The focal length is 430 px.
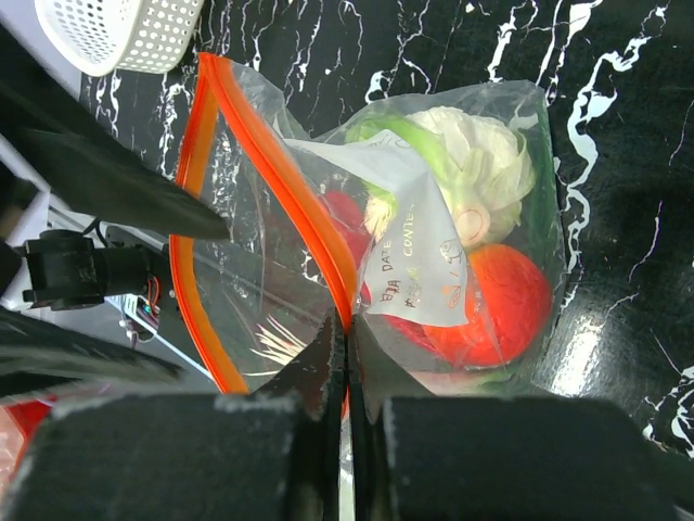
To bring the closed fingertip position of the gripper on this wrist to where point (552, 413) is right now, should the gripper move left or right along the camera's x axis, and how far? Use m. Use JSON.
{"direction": "right", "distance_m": 0.018}

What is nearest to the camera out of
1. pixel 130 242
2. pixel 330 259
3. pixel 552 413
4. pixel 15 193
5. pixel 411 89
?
pixel 552 413

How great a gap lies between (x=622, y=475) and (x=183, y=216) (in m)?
0.166

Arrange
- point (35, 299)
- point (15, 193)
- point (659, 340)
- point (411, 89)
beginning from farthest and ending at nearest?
point (35, 299), point (411, 89), point (659, 340), point (15, 193)

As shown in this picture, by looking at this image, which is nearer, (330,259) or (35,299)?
(330,259)

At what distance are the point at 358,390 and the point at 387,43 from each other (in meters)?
0.355

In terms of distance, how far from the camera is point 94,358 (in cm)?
13.0

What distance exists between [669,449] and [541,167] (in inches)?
8.03

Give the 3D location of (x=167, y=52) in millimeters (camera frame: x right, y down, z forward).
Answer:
(-205, -237, 469)

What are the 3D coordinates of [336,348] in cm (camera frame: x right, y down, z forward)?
(-0.4, 2.1, 10.8)

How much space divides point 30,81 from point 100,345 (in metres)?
0.086

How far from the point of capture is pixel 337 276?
0.123 meters

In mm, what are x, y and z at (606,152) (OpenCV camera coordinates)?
(170, -75, 281)

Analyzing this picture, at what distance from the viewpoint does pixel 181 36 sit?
46.9 cm

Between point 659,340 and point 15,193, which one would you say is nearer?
point 15,193

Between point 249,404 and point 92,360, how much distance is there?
121 millimetres

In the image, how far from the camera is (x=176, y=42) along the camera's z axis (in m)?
0.470

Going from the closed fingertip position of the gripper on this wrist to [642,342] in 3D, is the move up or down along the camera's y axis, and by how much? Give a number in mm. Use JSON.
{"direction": "down", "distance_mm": 32}

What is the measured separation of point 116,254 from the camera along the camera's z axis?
0.528 meters

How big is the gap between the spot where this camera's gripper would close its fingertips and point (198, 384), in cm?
44.7

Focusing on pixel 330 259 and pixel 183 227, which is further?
pixel 183 227

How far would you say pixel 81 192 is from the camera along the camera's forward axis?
167 mm

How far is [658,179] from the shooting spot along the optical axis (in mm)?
266

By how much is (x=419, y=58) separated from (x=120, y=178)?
277 millimetres

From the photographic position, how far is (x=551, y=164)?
11.74 inches

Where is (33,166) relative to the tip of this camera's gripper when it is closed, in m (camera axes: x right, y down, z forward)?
(-0.118, -0.056, 0.009)

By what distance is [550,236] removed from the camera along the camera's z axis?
29.8cm
